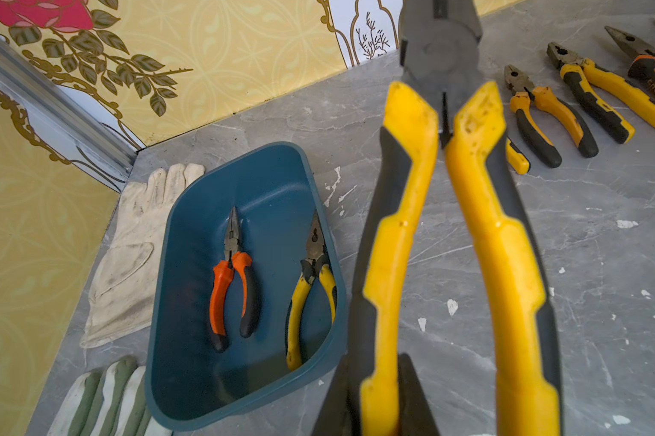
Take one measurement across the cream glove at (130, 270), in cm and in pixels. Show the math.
Actual span ≈ 23.8 cm
Edges: (105, 343), (166, 172)
Apparent span = sqrt((166 - 105)^2 + (343 - 172)^2) = 182 px
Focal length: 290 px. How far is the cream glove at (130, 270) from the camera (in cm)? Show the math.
Depth = focal length * actual span / apparent span = 290 * 23.8 / 182 = 37.9 cm
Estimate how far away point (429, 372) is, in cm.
22.9
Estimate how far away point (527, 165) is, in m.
0.291
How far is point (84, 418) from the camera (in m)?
0.276
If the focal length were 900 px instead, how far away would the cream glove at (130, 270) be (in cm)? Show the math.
Depth = focal length * actual span / apparent span = 900 * 23.8 / 182 = 117.7 cm
